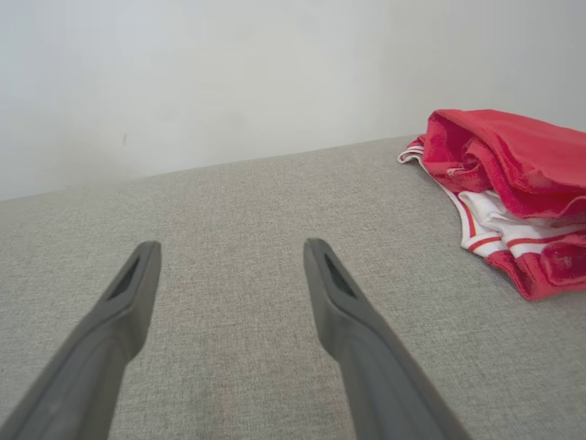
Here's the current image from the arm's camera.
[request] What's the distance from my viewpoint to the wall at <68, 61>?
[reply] 47.7 cm
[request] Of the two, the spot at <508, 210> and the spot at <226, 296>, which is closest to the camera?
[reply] the spot at <226, 296>
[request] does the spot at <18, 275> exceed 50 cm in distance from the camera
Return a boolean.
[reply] false
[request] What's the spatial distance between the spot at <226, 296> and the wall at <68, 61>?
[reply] 47.2 cm
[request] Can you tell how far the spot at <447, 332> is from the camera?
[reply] 19.0 cm
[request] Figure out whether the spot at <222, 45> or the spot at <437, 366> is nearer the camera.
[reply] the spot at <437, 366>
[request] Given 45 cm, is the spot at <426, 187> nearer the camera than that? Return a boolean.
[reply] true
